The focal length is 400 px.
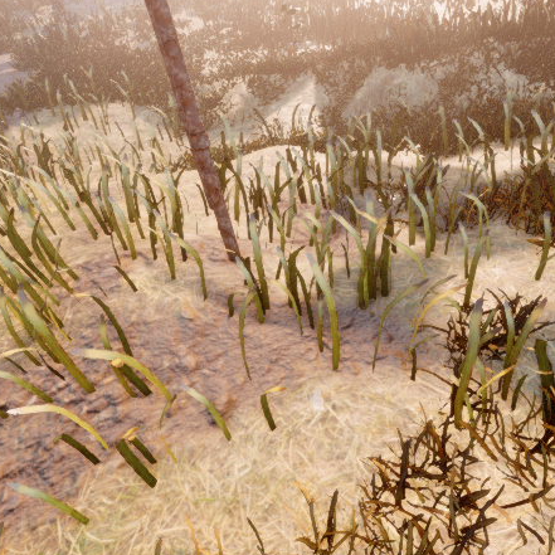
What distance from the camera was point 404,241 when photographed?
5457 millimetres

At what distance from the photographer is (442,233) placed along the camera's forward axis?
547cm

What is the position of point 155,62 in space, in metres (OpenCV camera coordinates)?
(-4.63, -8.27, 16.11)

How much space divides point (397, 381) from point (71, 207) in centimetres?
595

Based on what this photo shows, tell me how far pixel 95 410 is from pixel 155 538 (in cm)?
130

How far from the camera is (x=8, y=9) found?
26.2 m

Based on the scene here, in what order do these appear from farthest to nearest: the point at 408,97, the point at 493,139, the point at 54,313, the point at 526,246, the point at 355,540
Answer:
the point at 408,97, the point at 493,139, the point at 526,246, the point at 54,313, the point at 355,540

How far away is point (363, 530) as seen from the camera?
2.46m

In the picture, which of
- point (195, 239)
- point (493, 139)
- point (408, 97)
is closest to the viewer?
point (195, 239)

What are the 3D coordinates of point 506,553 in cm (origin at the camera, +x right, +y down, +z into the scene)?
(126, 152, 209)

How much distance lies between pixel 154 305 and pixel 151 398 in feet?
3.48

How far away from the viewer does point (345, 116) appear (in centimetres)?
1176

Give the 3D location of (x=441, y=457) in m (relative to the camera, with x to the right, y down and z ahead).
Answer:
(1.11, 1.21, 2.61)

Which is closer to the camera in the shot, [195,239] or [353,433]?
[353,433]

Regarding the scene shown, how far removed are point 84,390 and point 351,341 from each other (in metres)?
2.47

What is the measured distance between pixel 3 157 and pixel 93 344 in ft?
30.5

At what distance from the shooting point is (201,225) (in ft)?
20.4

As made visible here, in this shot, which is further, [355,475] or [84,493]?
[84,493]

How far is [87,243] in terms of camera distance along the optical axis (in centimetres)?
582

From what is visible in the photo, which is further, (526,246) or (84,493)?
(526,246)

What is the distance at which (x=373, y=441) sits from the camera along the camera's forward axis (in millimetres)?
2951

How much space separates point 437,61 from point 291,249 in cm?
925

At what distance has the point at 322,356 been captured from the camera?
12.1 feet
